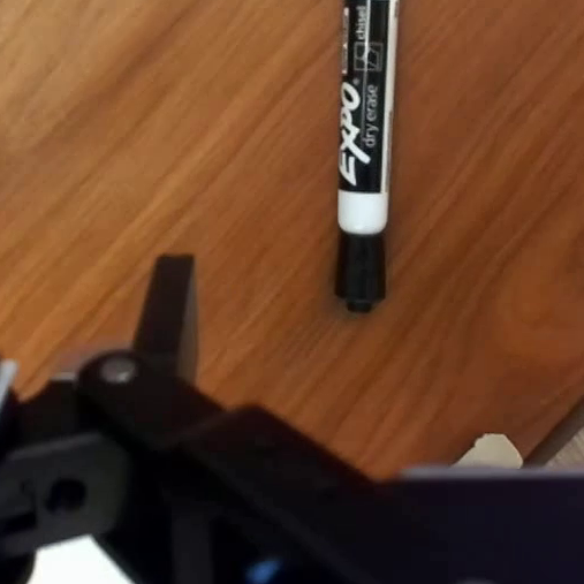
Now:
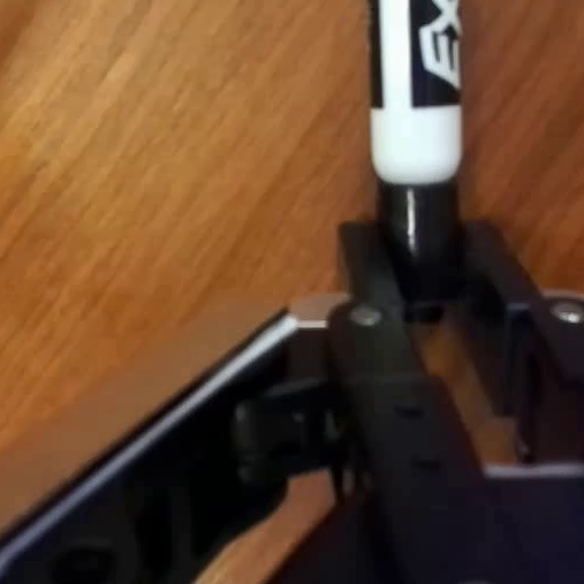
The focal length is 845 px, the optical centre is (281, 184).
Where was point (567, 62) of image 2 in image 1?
[492, 178]
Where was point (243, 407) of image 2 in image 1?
on the gripper
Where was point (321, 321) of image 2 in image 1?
on the gripper
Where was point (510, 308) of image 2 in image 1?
on the gripper
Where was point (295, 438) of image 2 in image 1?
on the gripper
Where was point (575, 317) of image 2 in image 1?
on the gripper
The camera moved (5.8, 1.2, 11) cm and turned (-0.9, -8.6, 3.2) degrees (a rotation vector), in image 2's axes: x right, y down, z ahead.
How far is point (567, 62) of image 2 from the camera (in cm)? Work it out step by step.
In image 1: (492, 178)
Lens distortion: small
With the camera's turn undone = (492, 178) rotated by (0.9, 8.6, -3.2) degrees = (632, 148)
Shift in y = 148 − 62 = 86 px
Pixels from centre = 148 − 184 = -36 px
Depth = (focal length × move down − pixels from centre × move ahead) ÷ shift = (845 × 1.2 − (-36) × 11) ÷ 86 = (1014 − (-396)) ÷ 86 = 1410 ÷ 86 = 16.4 cm
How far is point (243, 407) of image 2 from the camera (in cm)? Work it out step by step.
In image 1: it moves with the camera, so can't triangulate
Depth ≈ 10.7 cm
